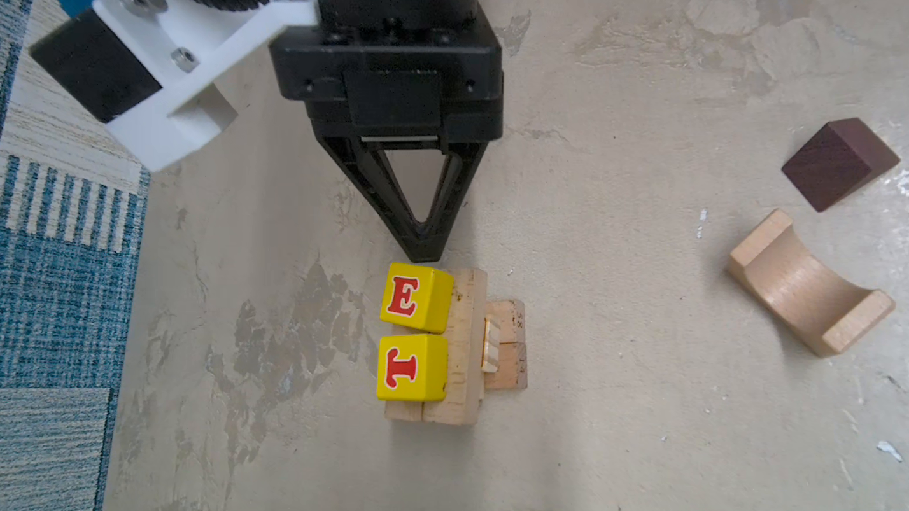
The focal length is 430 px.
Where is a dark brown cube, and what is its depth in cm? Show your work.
Pixel: (845, 155)
Edge pixels: (815, 134), (860, 187)
Apparent size = √((860 − 815)² + (187 − 134)²) = 70 px
True size ≈ 3.1 cm
Distance = focal length × true size ÷ apparent size = 430 × 3.1 ÷ 70 = 19.0 cm
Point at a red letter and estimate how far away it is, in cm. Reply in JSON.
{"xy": [400, 307], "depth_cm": 21.3}
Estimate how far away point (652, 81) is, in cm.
26.3
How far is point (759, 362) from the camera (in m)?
0.214
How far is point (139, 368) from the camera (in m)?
0.428
